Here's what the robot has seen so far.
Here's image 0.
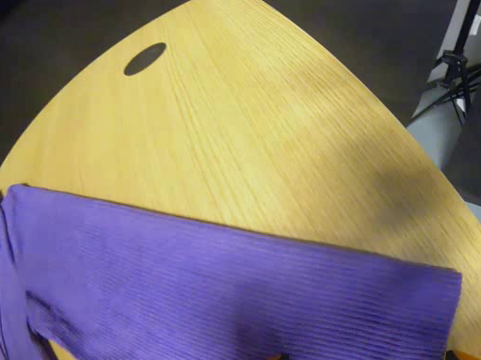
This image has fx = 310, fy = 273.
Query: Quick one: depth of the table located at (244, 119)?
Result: approximately 19.7 centimetres
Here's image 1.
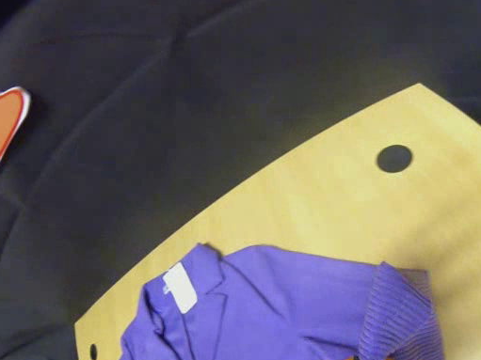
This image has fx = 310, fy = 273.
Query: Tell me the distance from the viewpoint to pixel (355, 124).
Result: approximately 47.6 centimetres
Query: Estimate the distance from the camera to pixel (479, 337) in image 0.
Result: approximately 9.0 centimetres
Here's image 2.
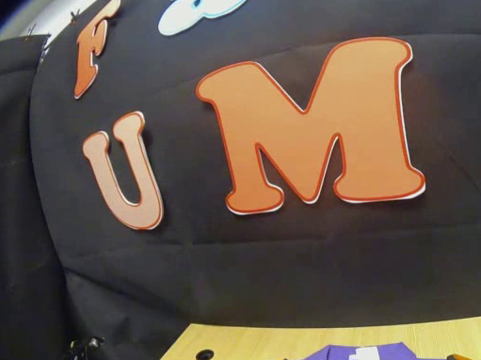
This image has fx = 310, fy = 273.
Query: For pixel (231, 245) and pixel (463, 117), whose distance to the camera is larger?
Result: pixel (231, 245)
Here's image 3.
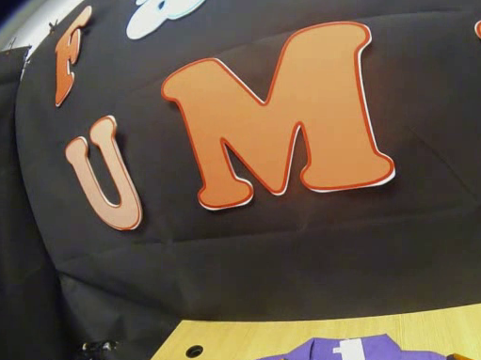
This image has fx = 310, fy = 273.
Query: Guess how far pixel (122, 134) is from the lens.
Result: approximately 59.9 centimetres
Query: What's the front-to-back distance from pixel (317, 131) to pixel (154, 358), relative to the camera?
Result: approximately 26.4 centimetres
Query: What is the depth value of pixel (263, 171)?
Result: approximately 50.0 centimetres
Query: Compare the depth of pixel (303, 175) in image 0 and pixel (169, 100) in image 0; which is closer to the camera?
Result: pixel (303, 175) in image 0
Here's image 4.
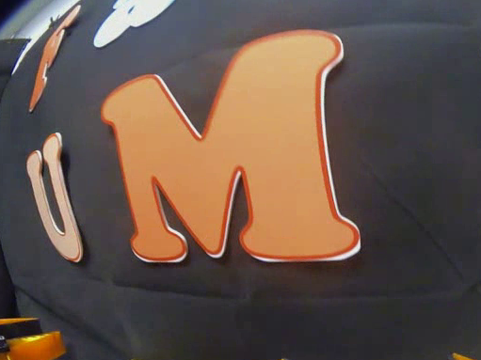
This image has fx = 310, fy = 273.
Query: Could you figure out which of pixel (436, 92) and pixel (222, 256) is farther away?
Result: pixel (222, 256)
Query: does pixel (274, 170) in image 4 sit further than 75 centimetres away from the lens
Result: no
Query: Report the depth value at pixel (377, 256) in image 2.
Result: approximately 49.9 centimetres
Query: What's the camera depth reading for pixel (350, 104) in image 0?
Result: approximately 17.2 centimetres
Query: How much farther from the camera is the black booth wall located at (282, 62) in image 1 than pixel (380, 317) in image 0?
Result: 25.1 centimetres
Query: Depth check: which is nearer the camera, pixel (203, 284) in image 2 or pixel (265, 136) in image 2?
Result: pixel (265, 136) in image 2
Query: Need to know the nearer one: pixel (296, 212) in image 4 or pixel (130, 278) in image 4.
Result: pixel (296, 212) in image 4
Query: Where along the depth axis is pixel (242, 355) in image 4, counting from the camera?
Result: approximately 48.3 centimetres
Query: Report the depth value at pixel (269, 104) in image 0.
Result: approximately 19.5 centimetres
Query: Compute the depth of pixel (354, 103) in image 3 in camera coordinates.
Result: approximately 40.4 centimetres
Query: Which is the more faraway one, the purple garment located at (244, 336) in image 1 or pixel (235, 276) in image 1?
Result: pixel (235, 276) in image 1
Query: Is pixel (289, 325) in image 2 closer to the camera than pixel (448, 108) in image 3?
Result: no
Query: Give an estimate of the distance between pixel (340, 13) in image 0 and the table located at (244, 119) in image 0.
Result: approximately 41.0 centimetres
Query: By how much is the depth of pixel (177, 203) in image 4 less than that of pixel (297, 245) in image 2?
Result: 14.9 centimetres
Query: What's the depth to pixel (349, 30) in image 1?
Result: approximately 33.8 centimetres
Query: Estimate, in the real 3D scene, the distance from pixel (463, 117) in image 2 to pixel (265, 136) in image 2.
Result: approximately 31.1 centimetres
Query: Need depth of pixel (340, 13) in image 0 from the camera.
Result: approximately 44.5 centimetres
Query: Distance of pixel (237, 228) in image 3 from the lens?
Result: approximately 58.1 centimetres
